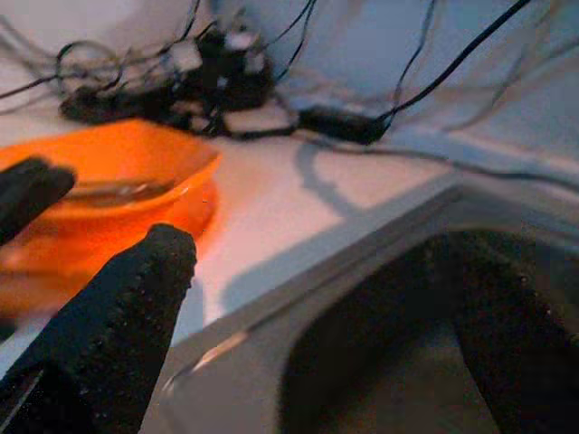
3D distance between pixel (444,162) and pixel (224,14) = 21.5 in.
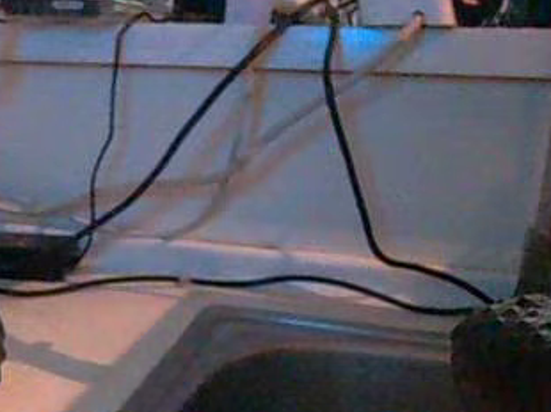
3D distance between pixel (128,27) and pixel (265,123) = 5.7 in.
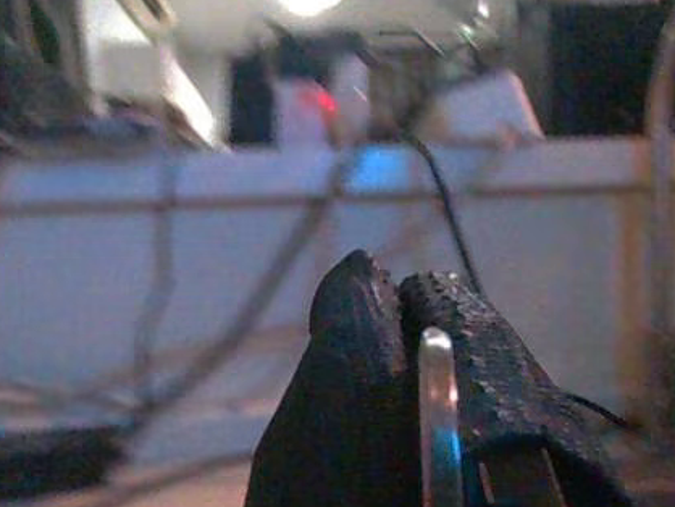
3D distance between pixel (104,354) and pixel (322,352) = 17.4 in.
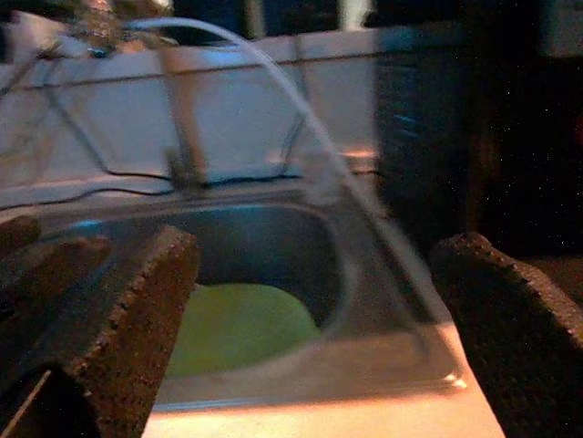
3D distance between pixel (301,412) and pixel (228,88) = 18.8 in.
